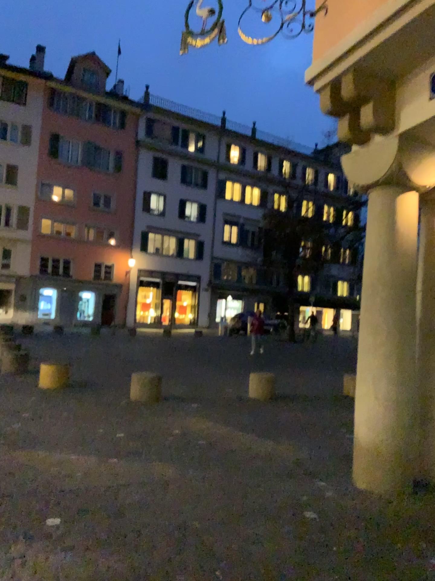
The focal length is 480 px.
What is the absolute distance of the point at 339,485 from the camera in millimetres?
4195

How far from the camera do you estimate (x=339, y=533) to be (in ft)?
10.4

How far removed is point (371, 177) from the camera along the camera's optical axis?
4.36 meters

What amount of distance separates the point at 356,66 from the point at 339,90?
15.4 inches

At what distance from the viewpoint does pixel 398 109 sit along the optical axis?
3.96 m

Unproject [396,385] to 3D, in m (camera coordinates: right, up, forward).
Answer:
(1.58, -0.89, 4.23)

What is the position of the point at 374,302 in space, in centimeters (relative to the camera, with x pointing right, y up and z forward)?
(141, -16, 432)

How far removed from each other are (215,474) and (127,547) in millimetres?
1488

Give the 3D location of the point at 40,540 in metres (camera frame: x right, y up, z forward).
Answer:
(-1.04, -1.51, 2.85)

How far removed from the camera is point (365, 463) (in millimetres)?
4125

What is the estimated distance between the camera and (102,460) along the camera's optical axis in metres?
4.39

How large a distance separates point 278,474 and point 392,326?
1.67 meters

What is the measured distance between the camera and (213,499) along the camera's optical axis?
11.8ft

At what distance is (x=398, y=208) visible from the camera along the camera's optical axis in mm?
4348

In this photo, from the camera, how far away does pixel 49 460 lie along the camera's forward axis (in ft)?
14.2

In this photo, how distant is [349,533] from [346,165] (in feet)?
10.1

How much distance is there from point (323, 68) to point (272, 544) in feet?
12.2
